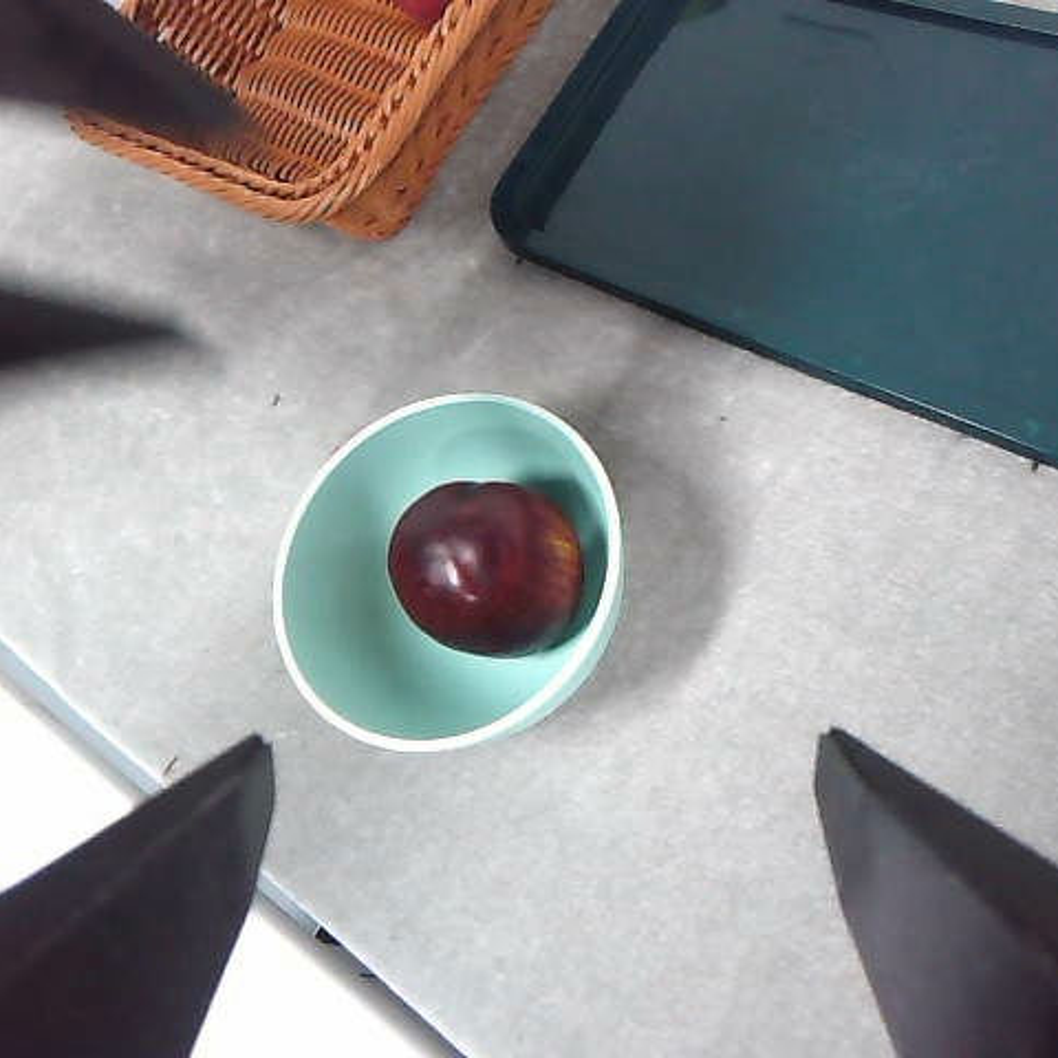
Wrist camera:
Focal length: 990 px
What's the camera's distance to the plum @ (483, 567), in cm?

30.6

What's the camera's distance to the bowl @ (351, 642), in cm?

33.4

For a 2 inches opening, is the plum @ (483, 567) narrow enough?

no

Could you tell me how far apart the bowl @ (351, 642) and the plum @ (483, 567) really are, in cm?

6.0

